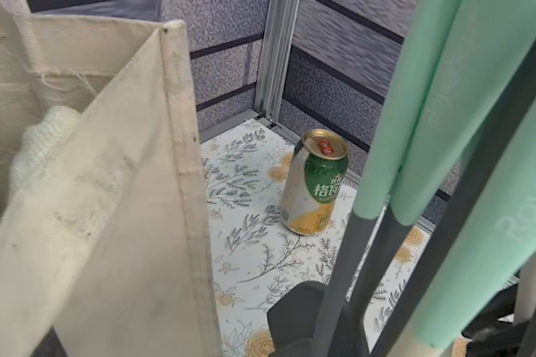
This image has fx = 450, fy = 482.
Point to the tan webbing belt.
I can't find the tan webbing belt in this picture.
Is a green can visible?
Yes.
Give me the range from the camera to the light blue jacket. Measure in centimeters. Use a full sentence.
I can't answer that: there isn't a light blue jacket in the photo.
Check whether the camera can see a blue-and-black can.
No.
